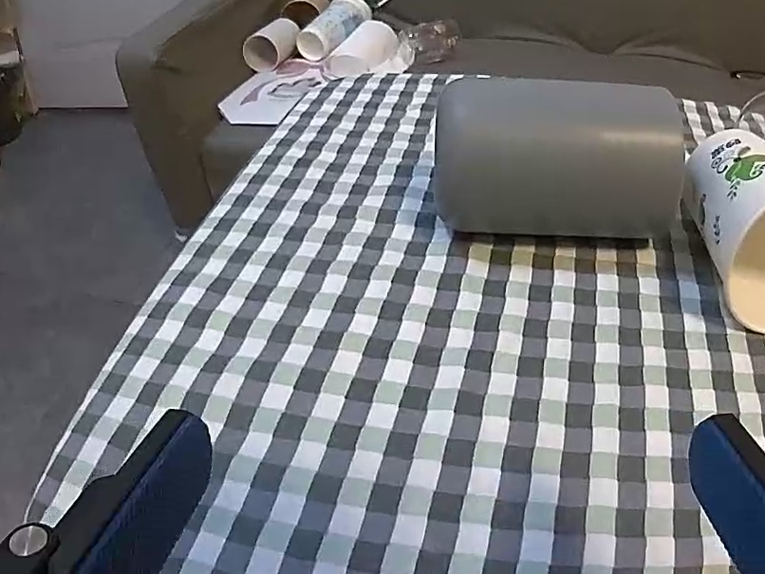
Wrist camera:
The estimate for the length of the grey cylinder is 10.1 cm.
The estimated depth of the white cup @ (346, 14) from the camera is 96.4 cm.
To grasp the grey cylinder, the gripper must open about 6.5 cm.
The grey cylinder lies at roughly 22.7 cm from the camera.
